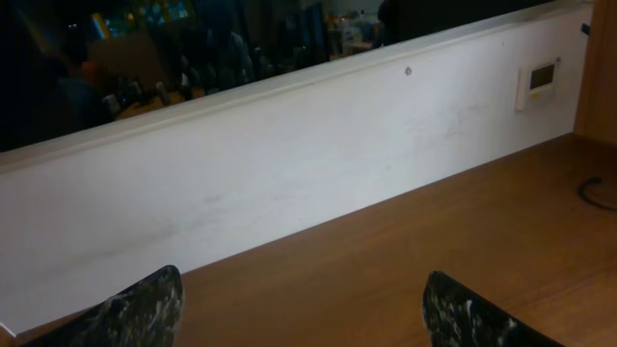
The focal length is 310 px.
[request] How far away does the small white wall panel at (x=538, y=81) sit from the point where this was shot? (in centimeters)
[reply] Roughly 87.0 centimeters.
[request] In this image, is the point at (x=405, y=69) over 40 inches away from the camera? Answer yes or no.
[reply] No.
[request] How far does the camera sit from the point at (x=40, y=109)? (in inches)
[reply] Roughly 23.0 inches.
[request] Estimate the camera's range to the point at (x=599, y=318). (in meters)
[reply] Roughly 0.489 meters.
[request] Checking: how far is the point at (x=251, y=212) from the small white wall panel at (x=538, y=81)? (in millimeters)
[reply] Roughly 868 millimeters.
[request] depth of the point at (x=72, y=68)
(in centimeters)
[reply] Roughly 57.7 centimeters.
